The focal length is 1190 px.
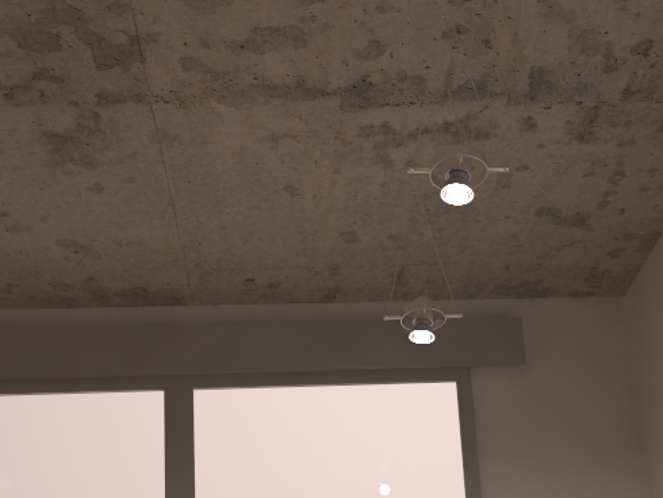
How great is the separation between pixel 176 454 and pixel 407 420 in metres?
0.80

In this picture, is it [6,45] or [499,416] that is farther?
[499,416]

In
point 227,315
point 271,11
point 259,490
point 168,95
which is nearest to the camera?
point 271,11

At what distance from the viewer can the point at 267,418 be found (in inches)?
163

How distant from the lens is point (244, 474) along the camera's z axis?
4.04 m

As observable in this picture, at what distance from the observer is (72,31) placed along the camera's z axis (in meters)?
2.94

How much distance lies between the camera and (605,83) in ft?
10.4

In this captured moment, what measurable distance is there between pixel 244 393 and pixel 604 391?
1283 mm

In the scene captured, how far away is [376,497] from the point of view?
13.2ft

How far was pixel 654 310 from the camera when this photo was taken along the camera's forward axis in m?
4.02

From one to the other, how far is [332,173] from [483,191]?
470 mm

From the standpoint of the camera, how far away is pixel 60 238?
384 cm

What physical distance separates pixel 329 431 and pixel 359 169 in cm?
104

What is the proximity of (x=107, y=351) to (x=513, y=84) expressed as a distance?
5.84ft

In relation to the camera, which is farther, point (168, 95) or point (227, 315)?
point (227, 315)

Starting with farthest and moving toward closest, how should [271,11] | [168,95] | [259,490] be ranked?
[259,490], [168,95], [271,11]

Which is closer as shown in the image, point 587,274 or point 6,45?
point 6,45

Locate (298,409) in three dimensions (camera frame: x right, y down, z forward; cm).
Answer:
(-12, 55, 415)

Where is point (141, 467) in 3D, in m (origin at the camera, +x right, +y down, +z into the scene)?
(-0.64, 0.74, 4.05)

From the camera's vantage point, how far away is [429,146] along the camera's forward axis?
3422mm

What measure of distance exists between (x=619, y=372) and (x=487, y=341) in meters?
0.50

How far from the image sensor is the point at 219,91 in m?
3.16

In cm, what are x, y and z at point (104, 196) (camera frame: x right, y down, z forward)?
(-65, -14, 362)
